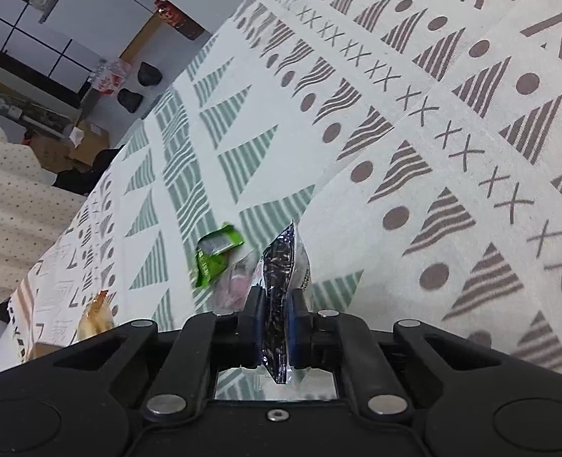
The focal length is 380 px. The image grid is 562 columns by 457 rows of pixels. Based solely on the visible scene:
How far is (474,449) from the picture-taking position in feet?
0.144

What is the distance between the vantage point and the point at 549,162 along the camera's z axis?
0.162 metres

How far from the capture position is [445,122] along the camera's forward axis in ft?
0.712

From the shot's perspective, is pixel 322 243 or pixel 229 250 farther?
pixel 229 250

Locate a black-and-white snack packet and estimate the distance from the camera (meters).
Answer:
(279,276), 0.135 meters

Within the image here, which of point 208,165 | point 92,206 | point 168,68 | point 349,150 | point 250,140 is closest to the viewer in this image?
point 349,150

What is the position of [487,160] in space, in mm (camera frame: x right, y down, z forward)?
(119, -38, 191)

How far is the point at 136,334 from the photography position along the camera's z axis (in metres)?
0.087

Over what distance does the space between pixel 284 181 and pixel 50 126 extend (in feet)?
10.531

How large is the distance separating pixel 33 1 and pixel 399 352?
304.4 cm

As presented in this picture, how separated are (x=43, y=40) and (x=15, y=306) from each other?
8.934 ft

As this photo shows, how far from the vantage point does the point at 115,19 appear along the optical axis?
6.903ft

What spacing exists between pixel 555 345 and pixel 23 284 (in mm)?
945

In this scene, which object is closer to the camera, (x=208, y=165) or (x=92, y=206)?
(x=208, y=165)

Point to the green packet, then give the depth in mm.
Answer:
(215, 253), 297 mm

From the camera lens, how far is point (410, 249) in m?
0.209

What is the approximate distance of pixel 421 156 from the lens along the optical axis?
22.4 centimetres

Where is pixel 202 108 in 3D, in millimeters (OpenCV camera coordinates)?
(-93, -141, 424)

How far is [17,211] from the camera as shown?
836mm
